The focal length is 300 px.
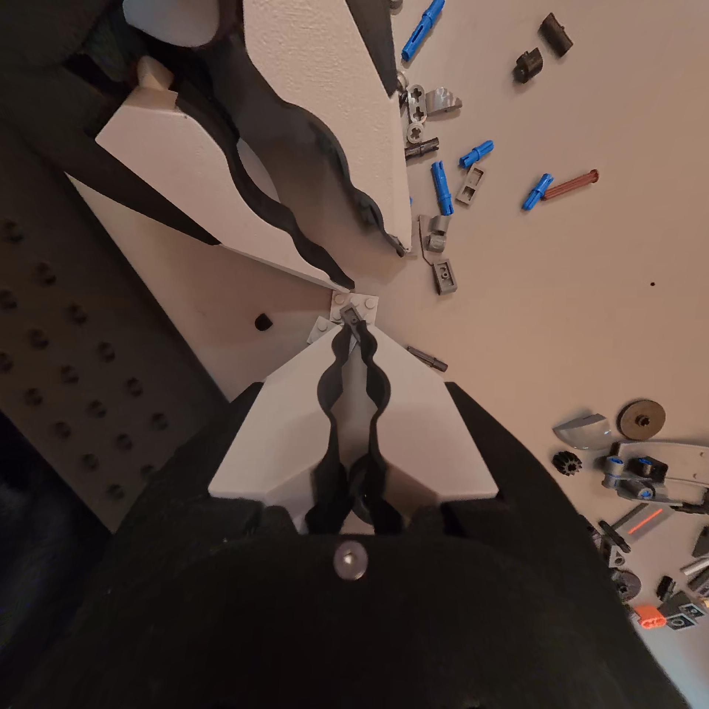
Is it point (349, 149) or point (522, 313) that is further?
point (522, 313)

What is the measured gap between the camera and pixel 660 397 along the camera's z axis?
164 millimetres

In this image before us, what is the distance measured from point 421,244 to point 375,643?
0.148 m

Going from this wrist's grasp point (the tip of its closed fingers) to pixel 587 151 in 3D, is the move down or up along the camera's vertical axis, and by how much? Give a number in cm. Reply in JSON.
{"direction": "up", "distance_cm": 8.0}

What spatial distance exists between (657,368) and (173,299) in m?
0.265

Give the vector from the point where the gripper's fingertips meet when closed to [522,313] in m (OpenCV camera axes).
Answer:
(0.088, -0.007, 0.004)

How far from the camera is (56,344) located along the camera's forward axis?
0.482ft

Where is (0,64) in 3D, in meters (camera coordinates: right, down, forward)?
(-0.076, -0.063, 0.064)

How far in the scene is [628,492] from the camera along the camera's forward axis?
158 millimetres

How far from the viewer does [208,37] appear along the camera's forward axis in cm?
8.3

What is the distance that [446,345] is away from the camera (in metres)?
0.162

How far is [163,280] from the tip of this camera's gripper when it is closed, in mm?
105

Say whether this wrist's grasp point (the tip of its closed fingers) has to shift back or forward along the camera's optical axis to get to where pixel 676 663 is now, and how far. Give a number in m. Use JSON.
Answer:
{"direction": "forward", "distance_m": 0.053}

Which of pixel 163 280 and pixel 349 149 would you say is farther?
pixel 163 280

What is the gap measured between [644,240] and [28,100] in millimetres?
233

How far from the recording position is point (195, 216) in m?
0.099

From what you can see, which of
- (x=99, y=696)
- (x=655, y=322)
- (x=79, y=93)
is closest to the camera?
(x=99, y=696)

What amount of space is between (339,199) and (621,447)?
0.666 feet

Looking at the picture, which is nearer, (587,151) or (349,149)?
(349,149)

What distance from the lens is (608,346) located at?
0.159m

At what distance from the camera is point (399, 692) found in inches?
1.46

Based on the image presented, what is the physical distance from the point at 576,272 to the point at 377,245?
10.2cm

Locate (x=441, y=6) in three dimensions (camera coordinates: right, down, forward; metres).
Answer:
(0.037, -0.146, 0.125)

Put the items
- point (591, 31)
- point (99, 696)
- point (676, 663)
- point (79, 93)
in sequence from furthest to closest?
point (676, 663)
point (591, 31)
point (79, 93)
point (99, 696)

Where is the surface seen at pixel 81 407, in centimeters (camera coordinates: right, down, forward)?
(-14.1, 2.7, 15.4)

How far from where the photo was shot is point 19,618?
173mm

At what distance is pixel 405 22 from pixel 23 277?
0.686ft
